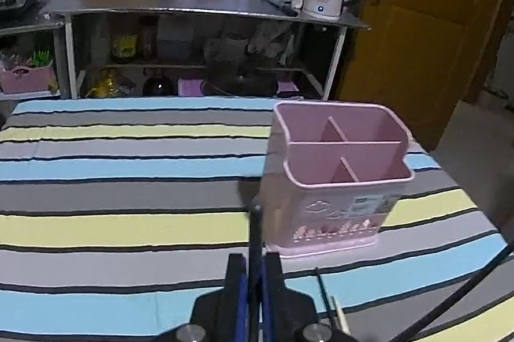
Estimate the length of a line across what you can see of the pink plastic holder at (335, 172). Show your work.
Real span ~ 16.9 cm
Edges: (336, 102), (336, 250)
Span in pixels = 250 - 102 = 148 px
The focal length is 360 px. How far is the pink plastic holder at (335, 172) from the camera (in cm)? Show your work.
Depth = focal length * real span / span in pixels = 360 * 16.9 / 148 = 41.1 cm
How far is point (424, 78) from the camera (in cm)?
161.7
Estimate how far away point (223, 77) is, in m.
1.409
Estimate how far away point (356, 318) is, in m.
0.325
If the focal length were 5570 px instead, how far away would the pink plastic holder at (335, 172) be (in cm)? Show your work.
Depth = focal length * real span / span in pixels = 5570 * 16.9 / 148 = 636.0 cm
